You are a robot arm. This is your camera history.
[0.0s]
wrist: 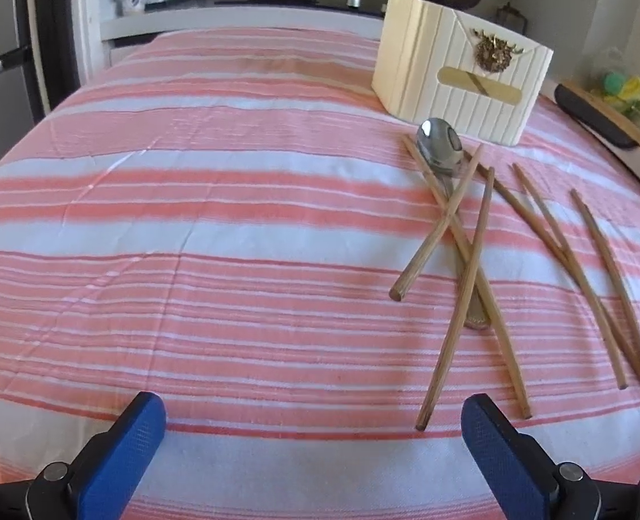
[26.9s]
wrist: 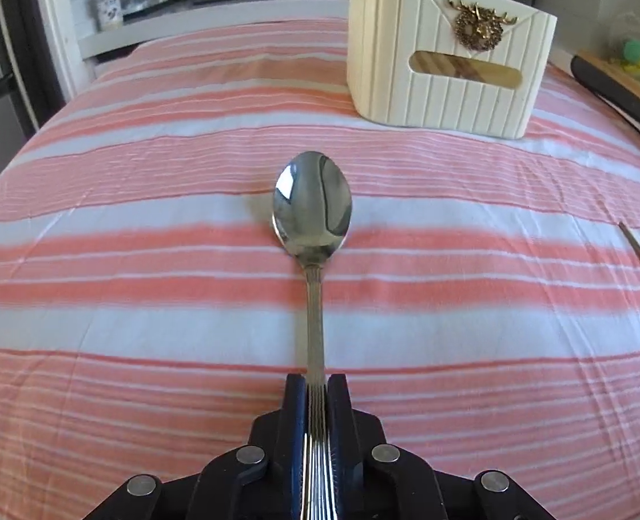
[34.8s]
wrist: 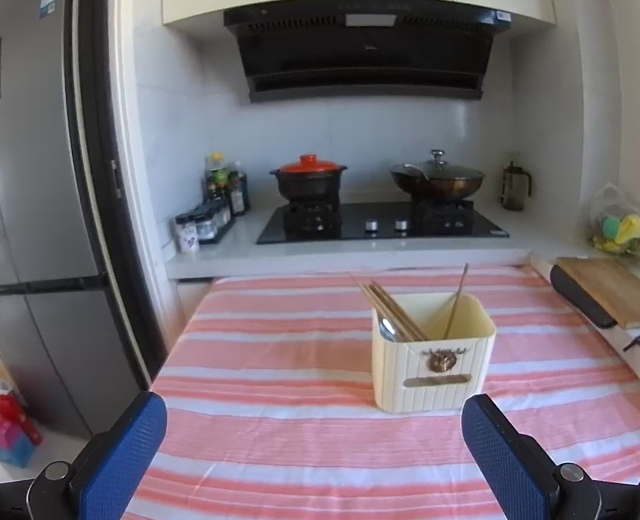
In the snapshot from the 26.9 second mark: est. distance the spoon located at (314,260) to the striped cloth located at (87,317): 11.3 cm
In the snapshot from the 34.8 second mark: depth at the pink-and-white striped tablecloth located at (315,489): 34.8 cm
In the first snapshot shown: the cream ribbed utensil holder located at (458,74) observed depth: 28.0 cm
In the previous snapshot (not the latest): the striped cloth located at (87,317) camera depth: 14.0 cm
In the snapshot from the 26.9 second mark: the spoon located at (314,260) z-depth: 16.2 cm
